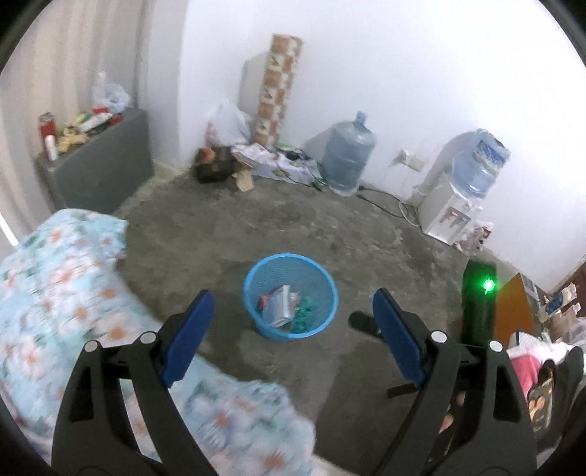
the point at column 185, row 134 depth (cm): 102.4
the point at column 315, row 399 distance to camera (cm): 58.2
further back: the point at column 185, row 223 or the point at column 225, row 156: point at column 225, row 156
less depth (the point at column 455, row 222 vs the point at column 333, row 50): point at column 333, row 50
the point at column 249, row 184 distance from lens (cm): 114.7
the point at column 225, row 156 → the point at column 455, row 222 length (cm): 141.0
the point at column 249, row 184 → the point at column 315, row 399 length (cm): 101.9
